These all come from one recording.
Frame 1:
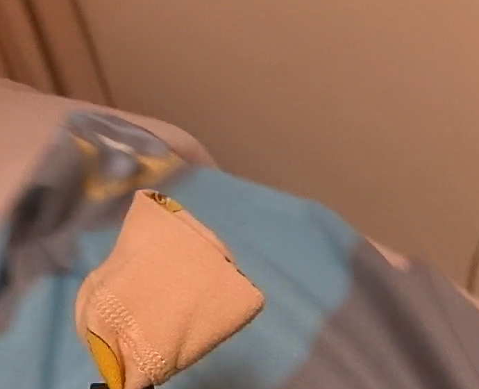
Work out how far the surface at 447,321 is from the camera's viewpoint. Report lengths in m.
Approximately 0.273 metres.
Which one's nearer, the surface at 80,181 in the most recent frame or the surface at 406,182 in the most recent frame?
The surface at 80,181 in the most recent frame.
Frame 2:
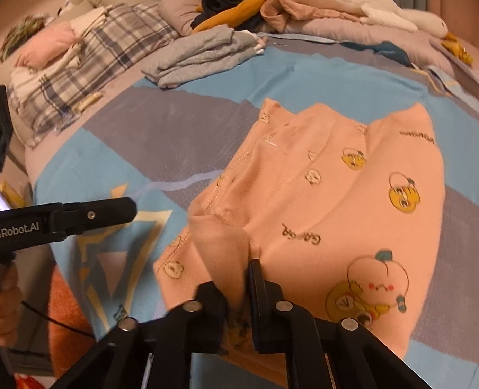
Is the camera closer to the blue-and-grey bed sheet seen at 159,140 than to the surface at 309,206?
Nope.
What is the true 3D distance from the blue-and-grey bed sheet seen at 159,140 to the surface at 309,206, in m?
Approximately 0.214 metres.
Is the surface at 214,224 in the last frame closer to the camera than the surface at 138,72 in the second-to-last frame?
Yep.
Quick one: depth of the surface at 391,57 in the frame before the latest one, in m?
Approximately 0.682 metres.
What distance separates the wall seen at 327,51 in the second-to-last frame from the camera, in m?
Approximately 0.782 metres.
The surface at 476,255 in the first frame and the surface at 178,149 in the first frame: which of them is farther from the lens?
The surface at 476,255 in the first frame.
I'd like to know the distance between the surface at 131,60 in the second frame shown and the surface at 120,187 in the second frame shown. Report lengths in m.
Approximately 0.703 metres.
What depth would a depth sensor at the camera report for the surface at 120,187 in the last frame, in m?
Approximately 0.225 metres.
